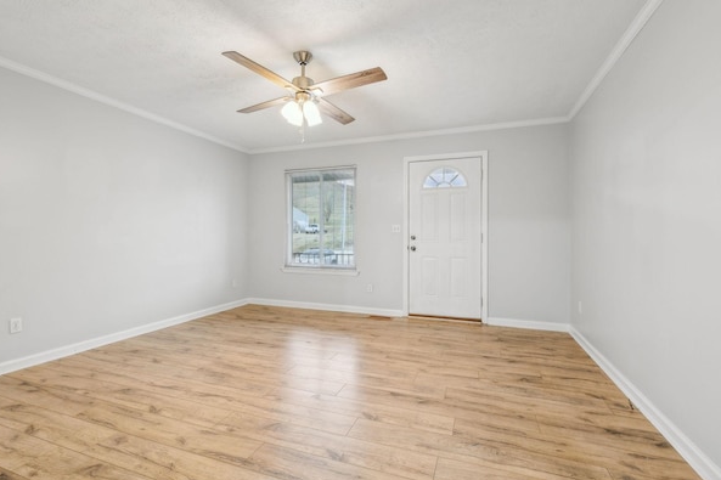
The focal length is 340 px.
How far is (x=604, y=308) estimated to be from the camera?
2.86 m

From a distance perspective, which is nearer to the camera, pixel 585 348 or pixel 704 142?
pixel 704 142

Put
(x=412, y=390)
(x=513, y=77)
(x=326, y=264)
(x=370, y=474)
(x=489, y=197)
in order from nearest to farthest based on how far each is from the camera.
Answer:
(x=370, y=474) < (x=412, y=390) < (x=513, y=77) < (x=489, y=197) < (x=326, y=264)

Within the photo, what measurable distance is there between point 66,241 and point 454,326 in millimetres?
4226

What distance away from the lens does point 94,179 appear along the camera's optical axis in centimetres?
330

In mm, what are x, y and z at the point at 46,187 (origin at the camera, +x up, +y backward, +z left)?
(464, -2921, 2792)

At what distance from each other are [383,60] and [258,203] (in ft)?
11.3

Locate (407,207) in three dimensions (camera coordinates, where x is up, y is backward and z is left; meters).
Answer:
(0.45, -4.67, -0.65)

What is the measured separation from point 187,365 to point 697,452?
3352 mm

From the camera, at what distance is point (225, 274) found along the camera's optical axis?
5.05 m

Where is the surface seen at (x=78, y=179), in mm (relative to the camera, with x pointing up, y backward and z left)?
(583, -3161, 2711)

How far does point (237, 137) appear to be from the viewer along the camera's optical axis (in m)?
4.80

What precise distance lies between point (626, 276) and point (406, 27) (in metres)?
2.31

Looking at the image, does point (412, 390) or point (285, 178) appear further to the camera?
point (285, 178)

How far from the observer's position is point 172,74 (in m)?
2.90

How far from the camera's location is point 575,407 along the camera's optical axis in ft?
7.32

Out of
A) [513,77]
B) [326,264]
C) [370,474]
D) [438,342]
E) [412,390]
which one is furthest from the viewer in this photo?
[326,264]

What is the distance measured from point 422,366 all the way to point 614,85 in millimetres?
2724

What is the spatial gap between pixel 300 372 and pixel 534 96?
3.44 meters

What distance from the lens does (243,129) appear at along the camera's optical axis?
441 cm

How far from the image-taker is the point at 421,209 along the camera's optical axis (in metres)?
4.61

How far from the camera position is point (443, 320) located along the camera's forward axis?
14.8ft
